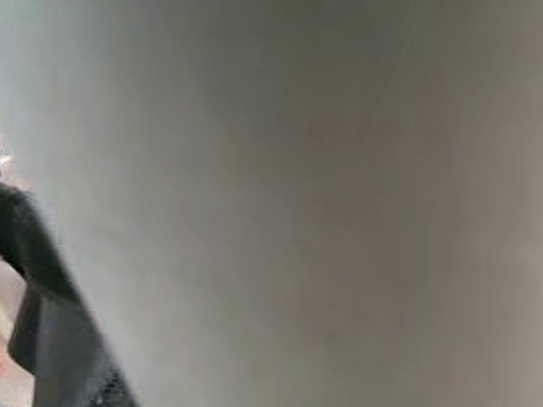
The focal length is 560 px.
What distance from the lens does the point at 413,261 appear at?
4.1cm

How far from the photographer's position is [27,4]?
38 millimetres

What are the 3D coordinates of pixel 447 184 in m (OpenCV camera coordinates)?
(0.012, -0.001, 0.038)

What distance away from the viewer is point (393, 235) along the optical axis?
0.040 m

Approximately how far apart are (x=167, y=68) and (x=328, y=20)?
0.011 metres

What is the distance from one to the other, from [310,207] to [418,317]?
0.013m

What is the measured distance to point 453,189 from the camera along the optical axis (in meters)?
0.038

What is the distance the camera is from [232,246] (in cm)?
4.3

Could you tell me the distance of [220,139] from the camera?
3.9 centimetres

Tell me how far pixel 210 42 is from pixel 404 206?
17mm

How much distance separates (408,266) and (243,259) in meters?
0.013

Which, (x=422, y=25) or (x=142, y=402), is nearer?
(x=422, y=25)

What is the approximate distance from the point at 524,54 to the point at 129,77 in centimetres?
2.6

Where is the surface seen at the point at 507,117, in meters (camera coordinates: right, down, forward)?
(0.016, -0.006, 0.036)

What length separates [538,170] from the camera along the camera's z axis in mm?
38

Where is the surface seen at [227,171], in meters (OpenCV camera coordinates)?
(-0.003, -0.002, 0.040)

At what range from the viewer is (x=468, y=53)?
0.113 ft

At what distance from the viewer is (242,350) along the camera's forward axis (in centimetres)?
4.8

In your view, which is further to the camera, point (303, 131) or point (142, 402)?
point (142, 402)
